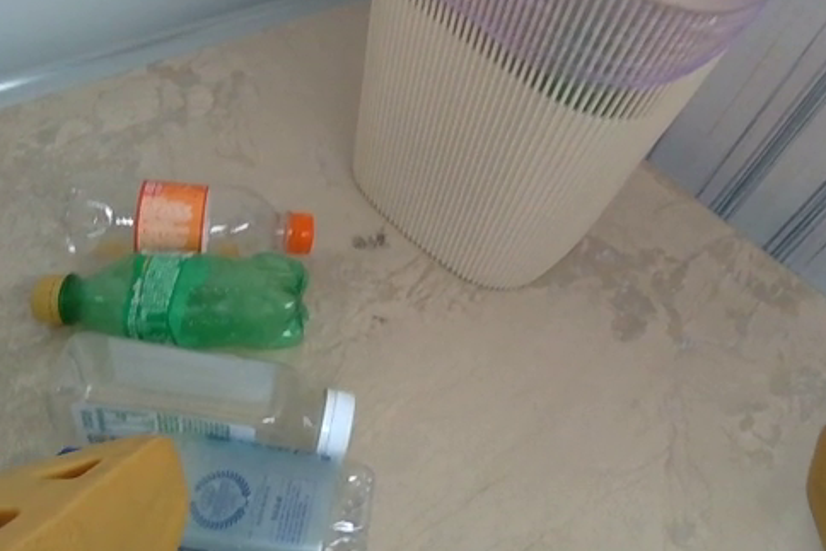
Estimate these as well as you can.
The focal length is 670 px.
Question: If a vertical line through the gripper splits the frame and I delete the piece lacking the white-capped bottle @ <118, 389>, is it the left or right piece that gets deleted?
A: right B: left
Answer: A

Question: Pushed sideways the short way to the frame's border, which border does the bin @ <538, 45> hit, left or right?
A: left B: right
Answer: B

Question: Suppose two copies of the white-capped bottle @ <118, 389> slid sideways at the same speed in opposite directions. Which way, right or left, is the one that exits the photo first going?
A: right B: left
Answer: B

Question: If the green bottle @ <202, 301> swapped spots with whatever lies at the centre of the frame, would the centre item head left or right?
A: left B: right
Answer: A

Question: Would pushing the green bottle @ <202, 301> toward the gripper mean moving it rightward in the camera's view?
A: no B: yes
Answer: B

